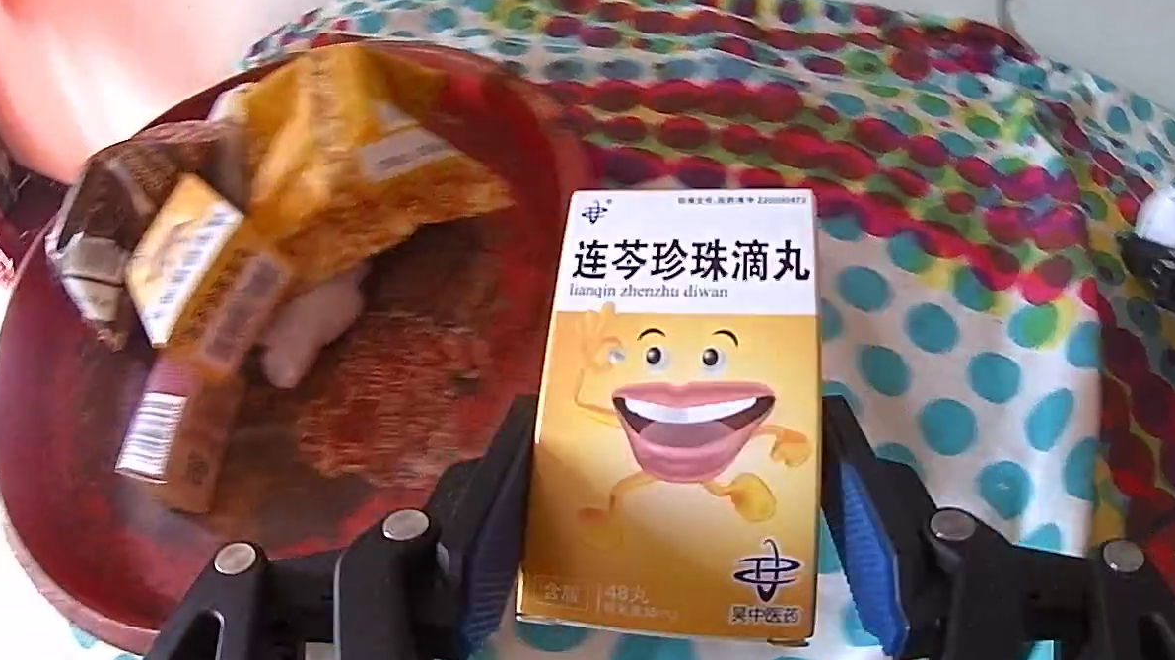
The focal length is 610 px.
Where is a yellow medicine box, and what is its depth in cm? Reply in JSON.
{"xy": [674, 487], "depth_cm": 9.4}
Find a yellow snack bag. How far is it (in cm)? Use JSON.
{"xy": [351, 171], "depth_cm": 20.0}
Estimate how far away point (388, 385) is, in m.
0.206
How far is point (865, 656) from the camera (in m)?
0.144
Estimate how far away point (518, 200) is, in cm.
27.3
